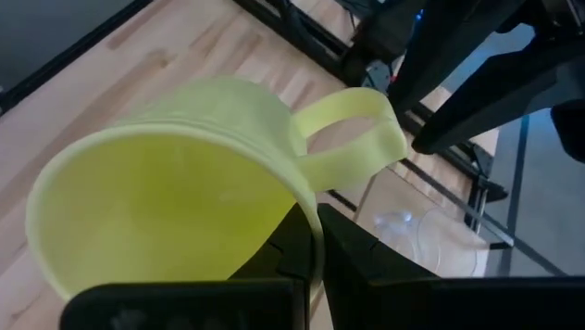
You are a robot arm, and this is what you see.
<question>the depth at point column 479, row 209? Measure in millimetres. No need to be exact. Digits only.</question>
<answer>627</answer>
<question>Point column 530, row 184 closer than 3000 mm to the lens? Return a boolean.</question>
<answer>True</answer>
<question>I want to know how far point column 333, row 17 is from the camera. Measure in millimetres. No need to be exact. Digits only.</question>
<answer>666</answer>
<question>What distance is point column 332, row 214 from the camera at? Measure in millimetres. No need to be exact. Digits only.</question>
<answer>94</answer>
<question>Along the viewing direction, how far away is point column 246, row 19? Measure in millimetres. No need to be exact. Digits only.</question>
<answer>579</answer>
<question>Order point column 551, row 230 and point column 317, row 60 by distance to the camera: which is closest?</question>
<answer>point column 317, row 60</answer>
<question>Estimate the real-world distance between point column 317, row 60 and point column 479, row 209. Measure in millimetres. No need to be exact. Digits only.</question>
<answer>457</answer>
